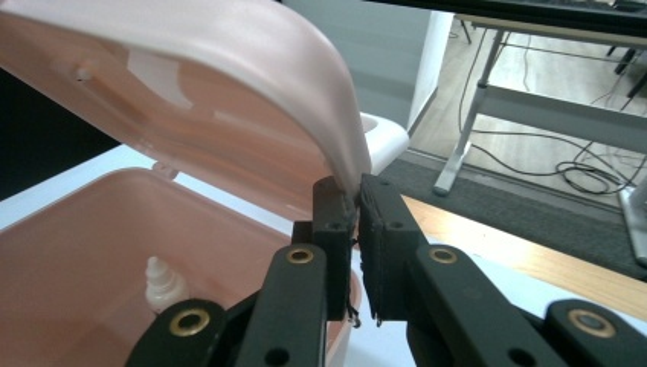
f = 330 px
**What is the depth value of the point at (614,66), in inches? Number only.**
105.3

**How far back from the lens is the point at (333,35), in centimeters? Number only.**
160.7

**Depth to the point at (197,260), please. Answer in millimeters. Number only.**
304

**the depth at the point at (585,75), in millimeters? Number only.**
2513

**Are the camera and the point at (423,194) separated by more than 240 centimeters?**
No.

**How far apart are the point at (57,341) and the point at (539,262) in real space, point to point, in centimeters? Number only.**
48.8

